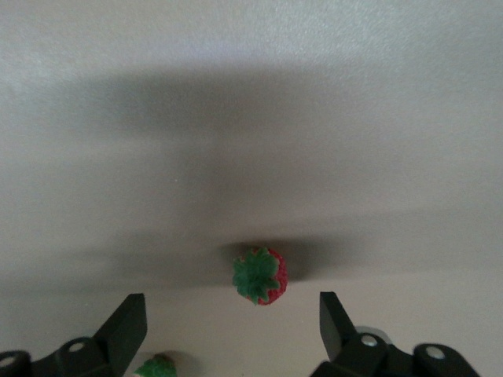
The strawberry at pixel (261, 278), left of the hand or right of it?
The strawberry at pixel (261, 278)? right.

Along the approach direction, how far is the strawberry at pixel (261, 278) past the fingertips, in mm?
Approx. 11 mm.

